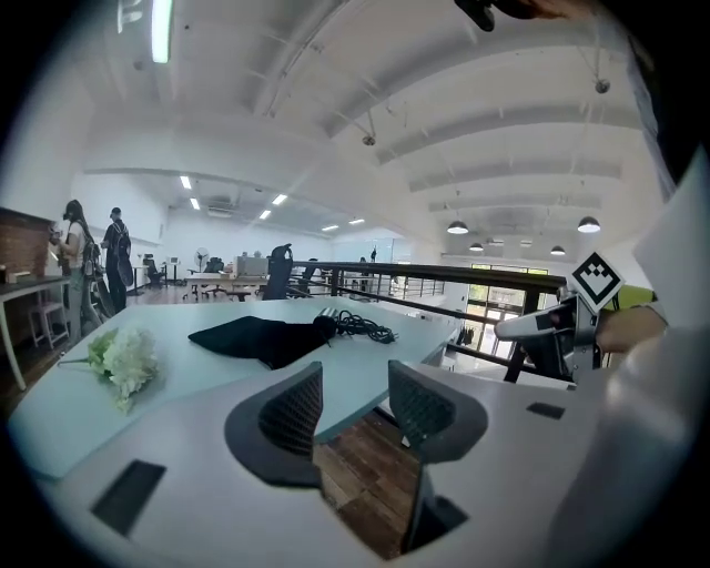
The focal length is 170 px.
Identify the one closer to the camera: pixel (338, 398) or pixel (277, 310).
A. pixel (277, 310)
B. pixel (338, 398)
B. pixel (338, 398)
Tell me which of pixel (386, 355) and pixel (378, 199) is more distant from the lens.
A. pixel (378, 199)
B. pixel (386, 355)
A. pixel (378, 199)
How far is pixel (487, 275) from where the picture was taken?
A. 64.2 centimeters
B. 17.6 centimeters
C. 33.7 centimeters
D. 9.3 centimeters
A. 64.2 centimeters
